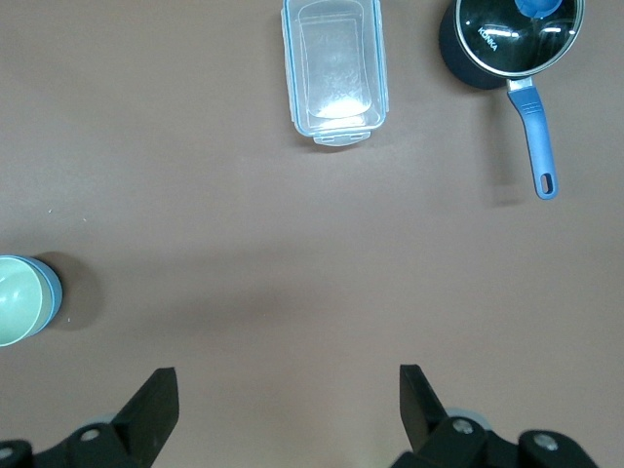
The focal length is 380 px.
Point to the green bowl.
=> x=18, y=301
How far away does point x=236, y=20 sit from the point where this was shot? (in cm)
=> 58.4
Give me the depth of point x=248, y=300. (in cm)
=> 63.4
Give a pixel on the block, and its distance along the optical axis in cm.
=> block not visible
